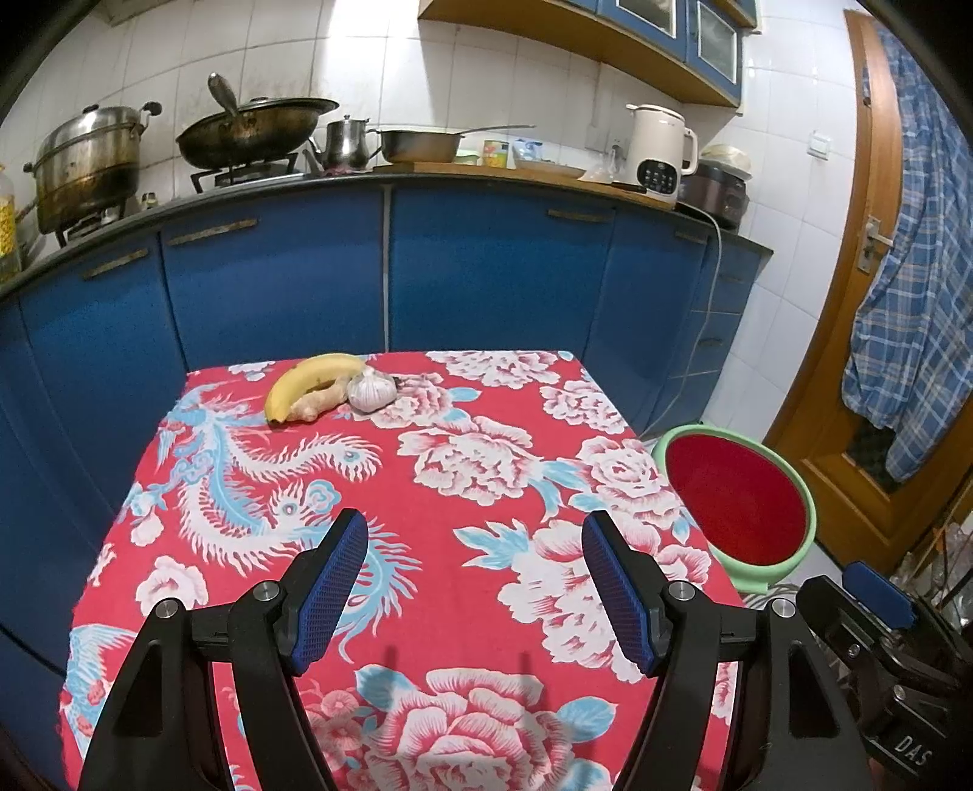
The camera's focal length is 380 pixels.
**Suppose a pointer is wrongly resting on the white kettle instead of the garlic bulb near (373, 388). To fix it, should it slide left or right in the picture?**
Left

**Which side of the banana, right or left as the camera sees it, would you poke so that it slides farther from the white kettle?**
Right

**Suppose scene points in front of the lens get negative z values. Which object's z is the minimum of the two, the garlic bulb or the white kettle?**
The white kettle

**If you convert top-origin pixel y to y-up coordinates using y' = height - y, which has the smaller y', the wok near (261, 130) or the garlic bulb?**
The garlic bulb

